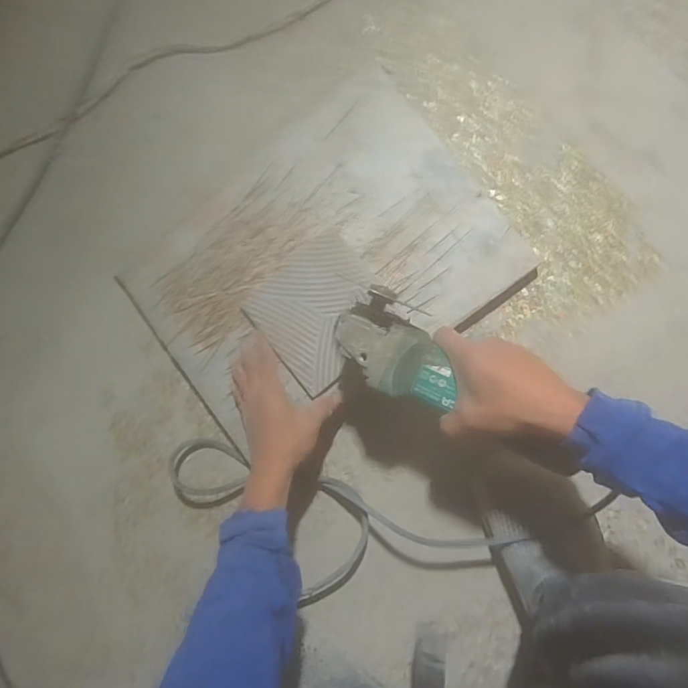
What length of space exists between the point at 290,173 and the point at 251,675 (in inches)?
20.23

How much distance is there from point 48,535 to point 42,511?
33mm

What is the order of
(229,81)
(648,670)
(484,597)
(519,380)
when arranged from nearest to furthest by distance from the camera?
(648,670) < (519,380) < (484,597) < (229,81)

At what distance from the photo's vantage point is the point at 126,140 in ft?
2.059

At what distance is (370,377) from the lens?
0.424 meters

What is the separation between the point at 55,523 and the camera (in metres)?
0.630

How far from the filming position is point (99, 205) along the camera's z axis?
61.8 centimetres

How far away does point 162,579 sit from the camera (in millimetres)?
589

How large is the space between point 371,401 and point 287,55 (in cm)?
46.0

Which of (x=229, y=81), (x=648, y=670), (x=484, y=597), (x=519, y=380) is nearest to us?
(x=648, y=670)

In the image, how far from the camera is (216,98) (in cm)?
61.0

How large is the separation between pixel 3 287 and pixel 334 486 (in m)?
0.549

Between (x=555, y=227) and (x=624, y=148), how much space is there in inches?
4.64

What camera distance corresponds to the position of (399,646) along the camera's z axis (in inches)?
21.40

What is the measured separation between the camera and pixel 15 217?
2.108 ft

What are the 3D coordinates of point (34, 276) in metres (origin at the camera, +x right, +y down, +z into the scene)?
(-0.430, -0.094, 0.629)

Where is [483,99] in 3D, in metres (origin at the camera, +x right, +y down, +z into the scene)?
(0.173, -0.303, 0.560)

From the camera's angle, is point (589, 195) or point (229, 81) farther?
point (229, 81)

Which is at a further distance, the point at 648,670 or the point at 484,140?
the point at 484,140

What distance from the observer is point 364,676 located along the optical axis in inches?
19.79

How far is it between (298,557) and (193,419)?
0.220m

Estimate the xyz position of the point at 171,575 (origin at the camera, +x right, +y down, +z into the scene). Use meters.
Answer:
(-0.224, 0.300, 0.588)
